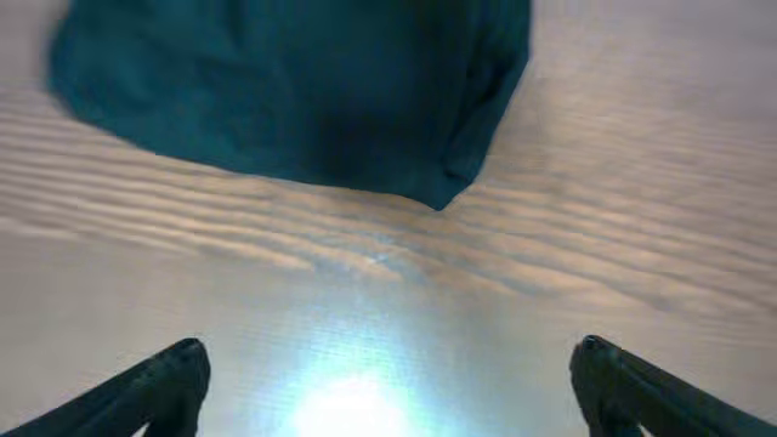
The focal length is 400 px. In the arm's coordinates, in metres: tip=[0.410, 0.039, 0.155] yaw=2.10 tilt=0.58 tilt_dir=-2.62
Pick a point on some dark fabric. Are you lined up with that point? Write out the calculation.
Dark fabric: at (291, 84)
Going straight down, the gripper lands at: (387, 301)
Gap right in the image ≈ -0.062 m
Gap up in the image ≈ 0.136 m
Image right, in the arm's axes = (cos(yaw), sin(yaw)) = (cos(2.10), sin(2.10)) = (-0.505, 0.863)
Image up, in the arm's axes = (-sin(yaw), cos(yaw)) = (-0.863, -0.505)
Move = gap right × image right + gap up × image up = -0.062 × (-0.505, 0.863) + 0.136 × (-0.863, -0.505) = (-0.086, -0.122) m
New position = tip + move = (0.410, 0.039) + (-0.086, -0.122) = (0.324, -0.083) m
Distance to move = √((-0.086)² + (-0.122)²) = 0.149 m
Lined up (within 0.02 m)? 0.149 ≥ 0.02, so no
